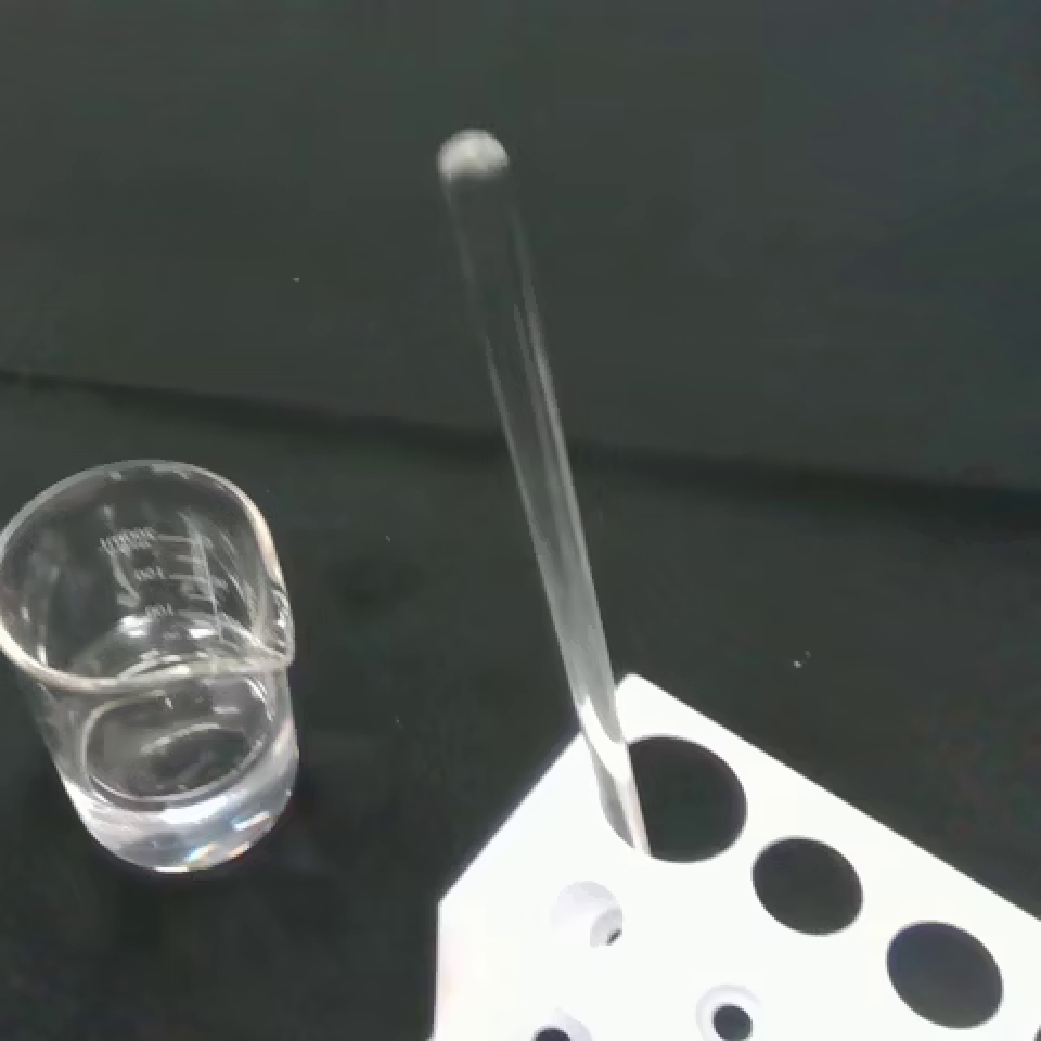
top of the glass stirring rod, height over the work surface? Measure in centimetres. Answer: 24.5
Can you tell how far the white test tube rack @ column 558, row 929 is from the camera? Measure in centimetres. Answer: 26.1
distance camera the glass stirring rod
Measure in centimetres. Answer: 15.8
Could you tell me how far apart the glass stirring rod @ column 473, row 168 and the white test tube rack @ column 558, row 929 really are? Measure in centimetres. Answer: 16.2
